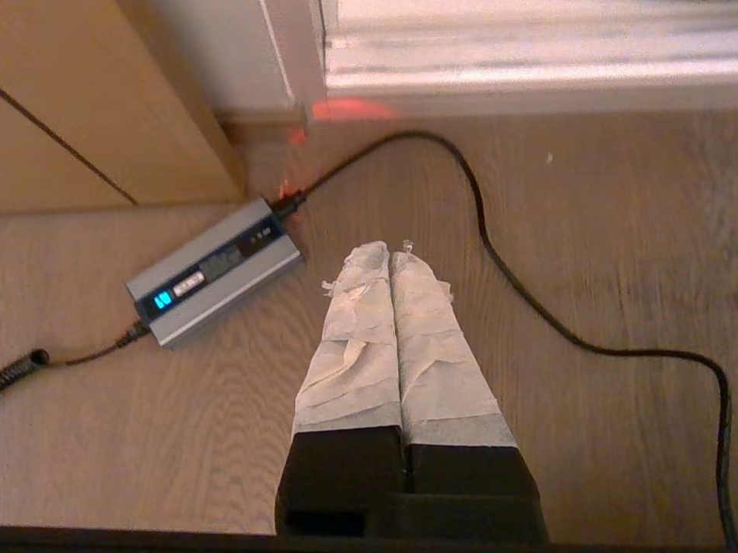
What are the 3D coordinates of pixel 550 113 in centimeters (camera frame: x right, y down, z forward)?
(27.2, -24.6, 77.3)

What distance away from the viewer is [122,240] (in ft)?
2.428

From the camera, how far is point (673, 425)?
2.178 feet

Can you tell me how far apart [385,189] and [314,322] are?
22.5 centimetres

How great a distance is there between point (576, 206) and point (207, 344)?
22.31 inches

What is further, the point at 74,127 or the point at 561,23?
the point at 561,23

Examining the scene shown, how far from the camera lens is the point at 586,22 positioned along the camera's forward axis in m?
0.727

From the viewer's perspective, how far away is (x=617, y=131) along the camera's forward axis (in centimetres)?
76.5

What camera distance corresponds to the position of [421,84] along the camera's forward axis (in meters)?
0.714

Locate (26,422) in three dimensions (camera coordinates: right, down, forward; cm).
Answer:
(-49.6, 21.1, 68.2)

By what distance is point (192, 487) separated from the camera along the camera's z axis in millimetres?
656

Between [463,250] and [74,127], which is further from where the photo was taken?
[463,250]

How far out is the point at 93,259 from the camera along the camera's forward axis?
0.734 meters

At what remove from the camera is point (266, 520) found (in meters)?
0.639

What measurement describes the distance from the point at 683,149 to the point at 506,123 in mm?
254

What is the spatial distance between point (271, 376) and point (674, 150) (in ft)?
2.193

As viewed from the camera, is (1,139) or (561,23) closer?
(1,139)

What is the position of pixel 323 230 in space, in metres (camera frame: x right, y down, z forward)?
(-0.069, -0.068, 0.736)

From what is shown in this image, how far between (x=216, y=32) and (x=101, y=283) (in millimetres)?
403

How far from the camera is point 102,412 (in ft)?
2.236

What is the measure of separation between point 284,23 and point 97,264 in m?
0.448
